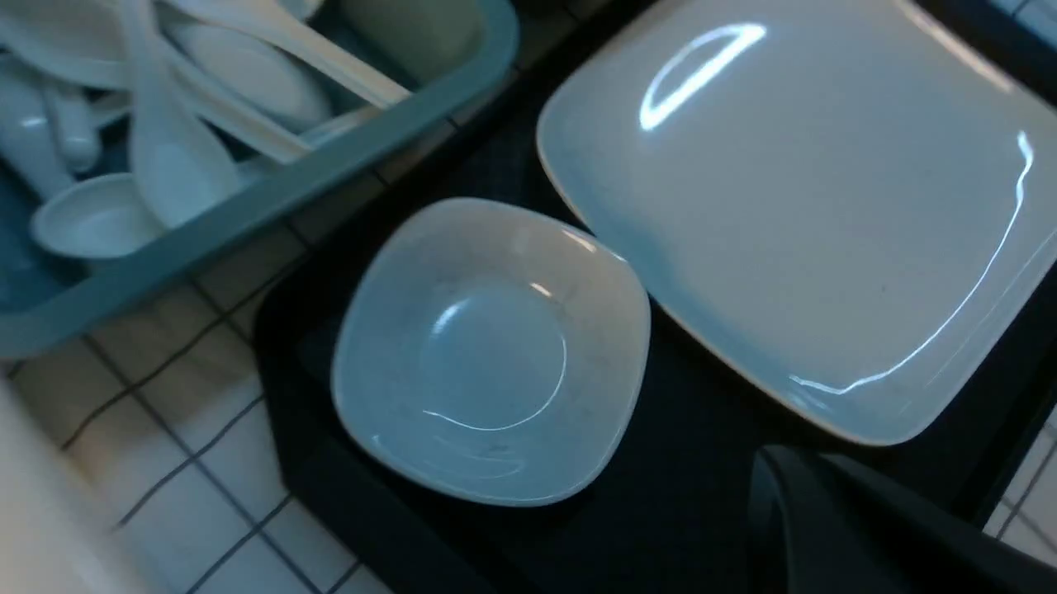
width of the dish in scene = 12.3 centimeters
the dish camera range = 32.6 centimeters
